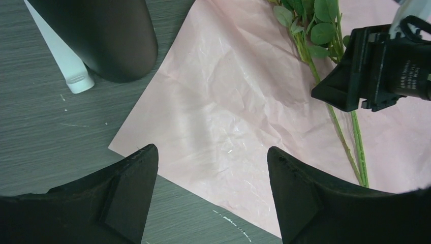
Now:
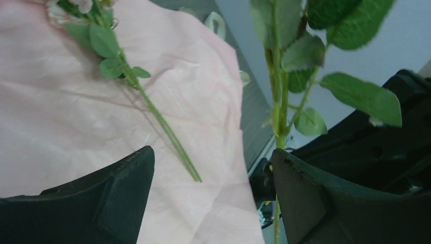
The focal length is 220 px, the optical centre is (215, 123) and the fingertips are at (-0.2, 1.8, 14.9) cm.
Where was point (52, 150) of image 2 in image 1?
[255, 91]
